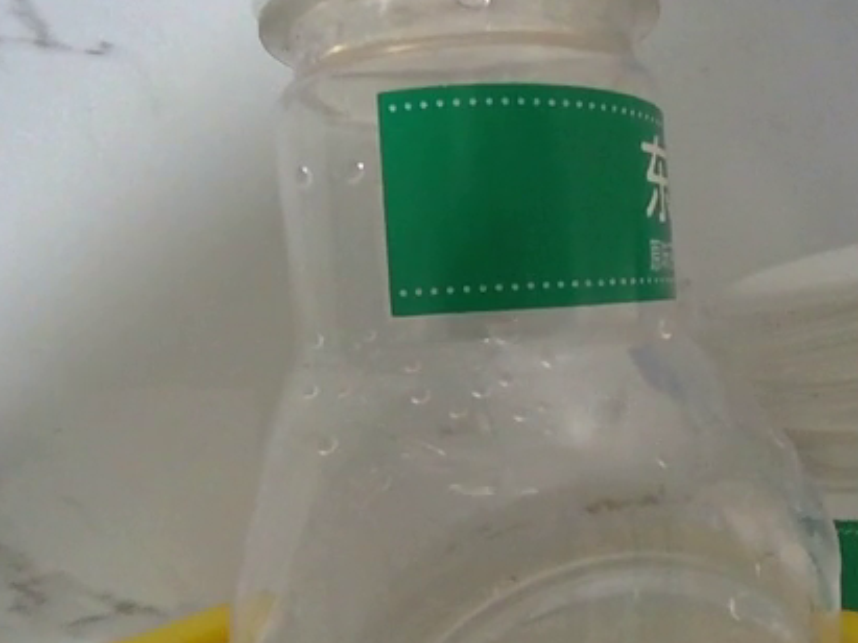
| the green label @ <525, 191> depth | 0.075 m |
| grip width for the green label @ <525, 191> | 0.020 m |
